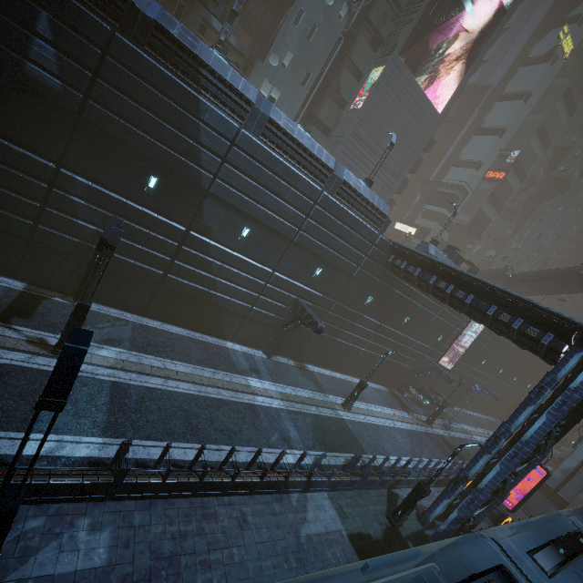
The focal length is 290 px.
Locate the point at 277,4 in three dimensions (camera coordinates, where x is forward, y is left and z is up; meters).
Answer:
(26.86, 1.30, 26.48)

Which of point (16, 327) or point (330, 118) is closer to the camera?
point (16, 327)

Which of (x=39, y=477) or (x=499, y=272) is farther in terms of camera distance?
(x=499, y=272)

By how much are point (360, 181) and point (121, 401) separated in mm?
18554

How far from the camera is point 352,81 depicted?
29.6 meters

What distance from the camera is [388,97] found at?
1128 inches

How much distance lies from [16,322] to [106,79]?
10.7 metres

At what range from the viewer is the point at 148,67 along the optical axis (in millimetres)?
12516

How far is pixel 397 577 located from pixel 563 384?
42.5 feet

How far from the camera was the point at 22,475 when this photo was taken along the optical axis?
6887 millimetres

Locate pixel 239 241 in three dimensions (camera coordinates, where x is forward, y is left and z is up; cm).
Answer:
(1770, 318, 302)

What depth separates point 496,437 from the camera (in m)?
13.6

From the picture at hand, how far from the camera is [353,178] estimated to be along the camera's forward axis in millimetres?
19625

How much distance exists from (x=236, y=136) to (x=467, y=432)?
122ft

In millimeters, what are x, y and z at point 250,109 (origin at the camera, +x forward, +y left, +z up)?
(15094, 2146, 9410)

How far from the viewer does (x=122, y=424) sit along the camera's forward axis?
10523 millimetres

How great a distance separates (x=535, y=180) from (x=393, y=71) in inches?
1997

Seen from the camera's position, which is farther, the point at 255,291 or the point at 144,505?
the point at 255,291

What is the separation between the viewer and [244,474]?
430 inches

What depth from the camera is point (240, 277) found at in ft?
60.8

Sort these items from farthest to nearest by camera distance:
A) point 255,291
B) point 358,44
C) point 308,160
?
point 358,44
point 255,291
point 308,160

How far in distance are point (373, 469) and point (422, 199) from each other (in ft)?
169

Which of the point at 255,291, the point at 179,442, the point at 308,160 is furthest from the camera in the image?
the point at 255,291
